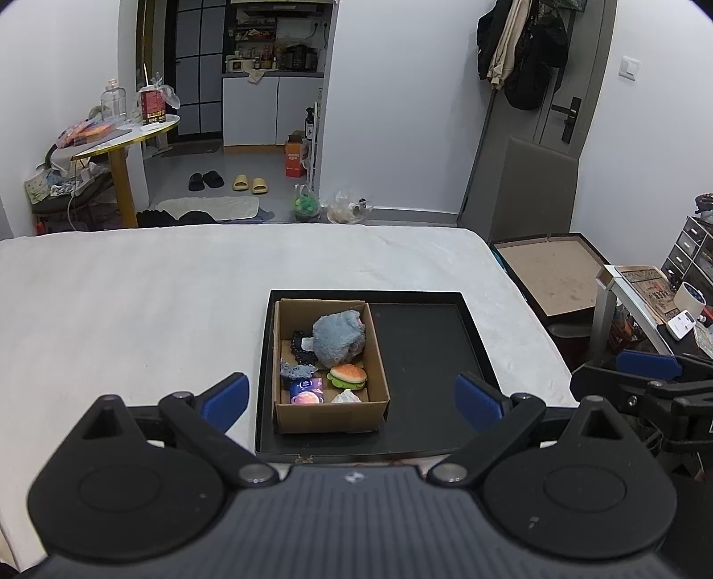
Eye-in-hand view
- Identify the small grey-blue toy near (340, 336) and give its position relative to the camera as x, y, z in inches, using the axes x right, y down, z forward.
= (-0.7, 2.4, 18.4)
